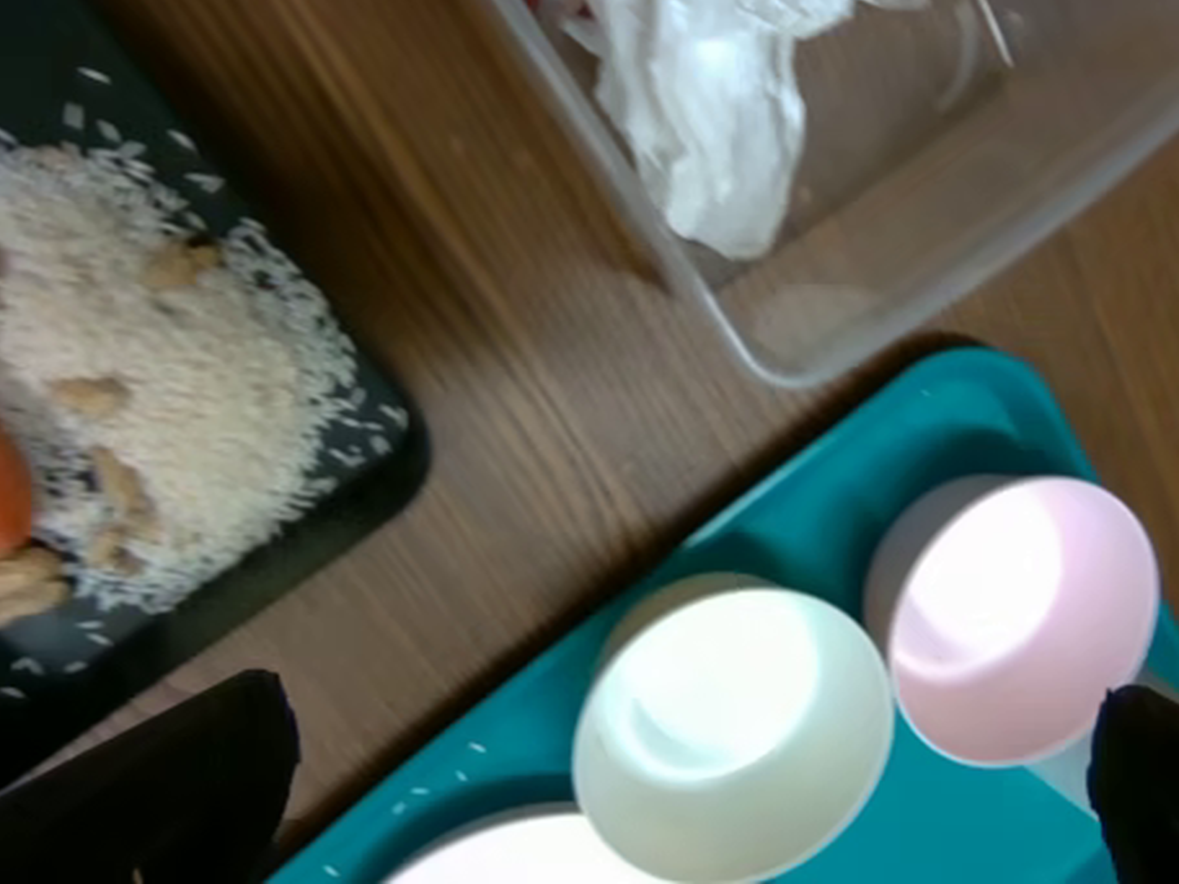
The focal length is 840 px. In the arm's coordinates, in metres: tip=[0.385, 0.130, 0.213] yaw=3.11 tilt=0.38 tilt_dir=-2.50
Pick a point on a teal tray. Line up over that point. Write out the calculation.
Teal tray: at (960, 823)
Where the gripper would land: (511, 384)
Gap right in the picture ≈ 0.202 m
Gap up in the picture ≈ -0.222 m
Picture right, in the arm's axes = (cos(yaw), sin(yaw)) = (cos(3.11), sin(3.11)) = (-1.000, 0.032)
Picture up, in the arm's axes = (-sin(yaw), cos(yaw)) = (-0.032, -1.000)
Move = gap right × picture right + gap up × picture up = 0.202 × (-1.000, 0.032) + (-0.222) × (-0.032, -1.000) = (-0.195, 0.228) m
Target = tip + move = (0.385, 0.130) + (-0.195, 0.228) = (0.190, 0.358) m
Distance to move = √((-0.195)² + 0.228²) = 0.300 m
Already lined up (within 0.02 m)? 0.300 ≥ 0.02, so no
